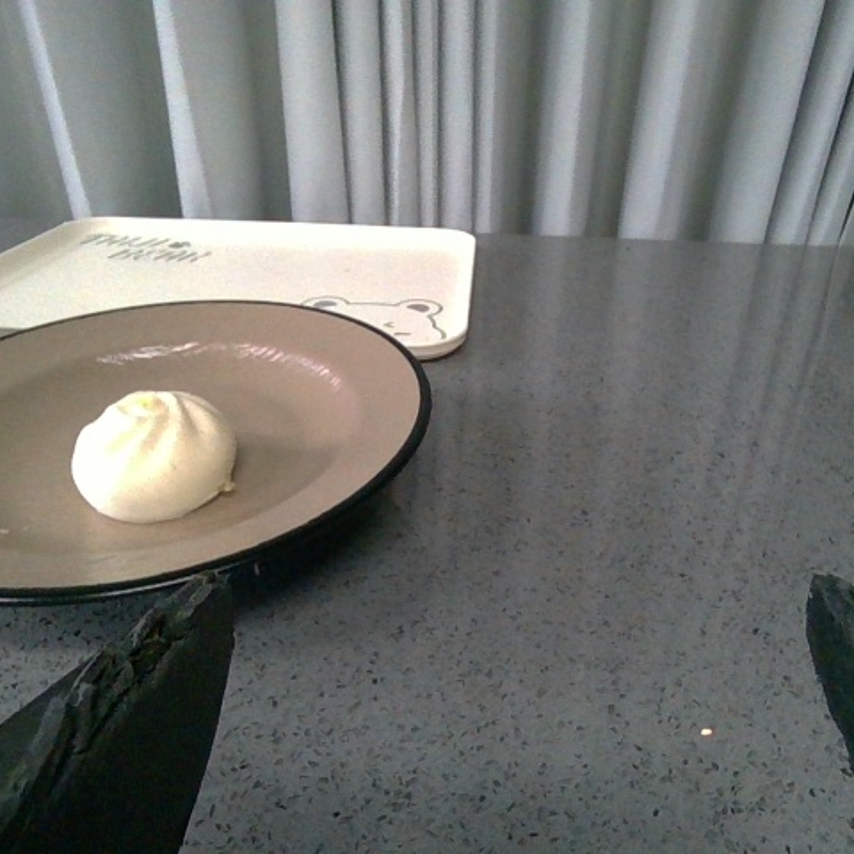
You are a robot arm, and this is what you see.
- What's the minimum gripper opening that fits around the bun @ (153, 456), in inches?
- 2.3 in
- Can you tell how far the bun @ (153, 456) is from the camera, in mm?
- 249 mm
